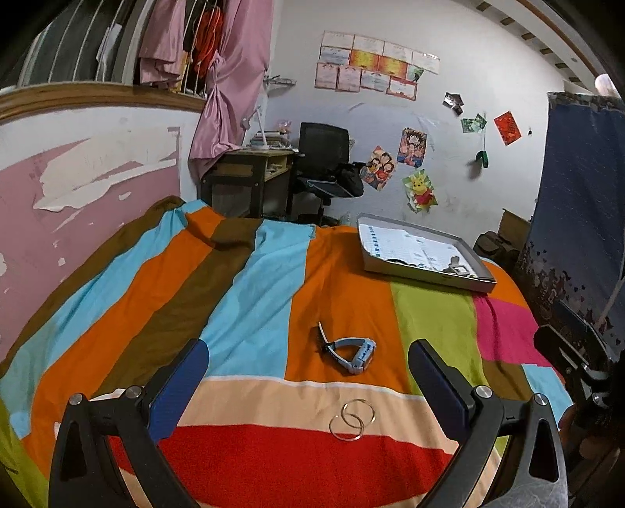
<question>Taking 1000 mm as the threshold, is pixel (274, 244) beyond it from the camera? (Y/N)</question>
<answer>N</answer>
<question>How much greater is the camera distance to pixel (305, 76) than to pixel (288, 297) (millimeters)?</question>
<answer>1225</answer>
<question>Which one is closer up, pixel (384, 198) or pixel (263, 403)?</question>
<answer>pixel (263, 403)</answer>
<question>Pixel (307, 135) vs pixel (133, 263), which is nearer the lens?</question>
<answer>pixel (133, 263)</answer>
<question>I'm wondering how far pixel (288, 297) is from pixel (263, 403). I need it in millimeters.</question>
<answer>220</answer>
